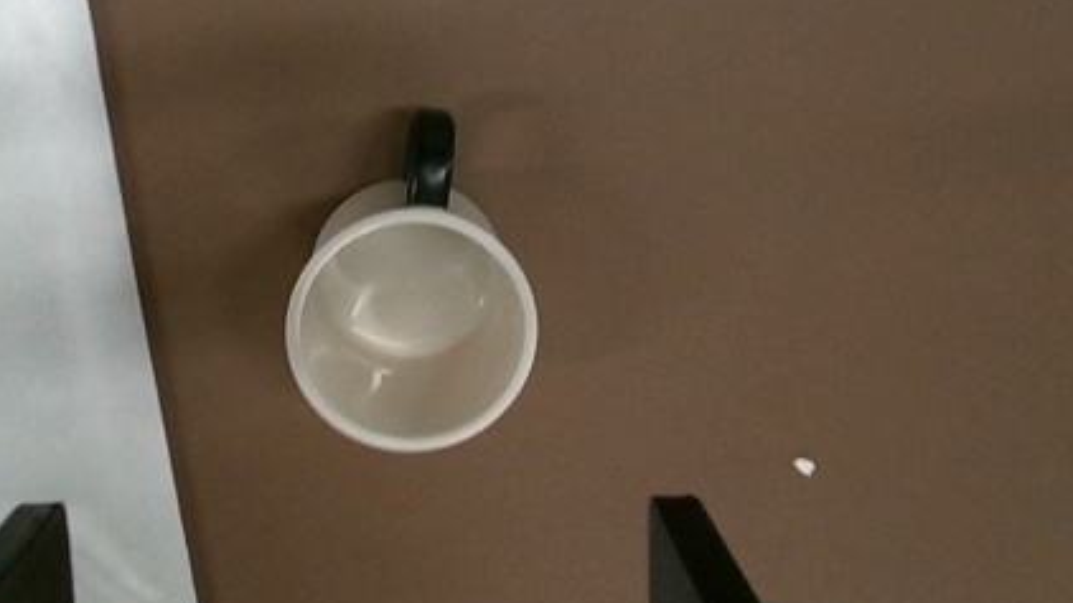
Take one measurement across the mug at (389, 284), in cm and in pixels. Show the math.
True size ≈ 11.1 cm
Edges: (350, 199), (462, 439)
Size in pixels = √((462 − 350)² + (439 − 199)²) = 265 px
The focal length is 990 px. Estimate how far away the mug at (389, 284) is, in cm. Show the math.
Distance = focal length × true size ÷ size in pixels = 990 × 11.1 ÷ 265 = 41.5 cm
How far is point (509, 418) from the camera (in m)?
0.471
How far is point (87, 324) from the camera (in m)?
0.453
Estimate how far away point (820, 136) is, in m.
0.451
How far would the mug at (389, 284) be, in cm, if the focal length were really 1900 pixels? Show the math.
Distance = focal length × true size ÷ size in pixels = 1900 × 11.1 ÷ 265 = 79.6 cm
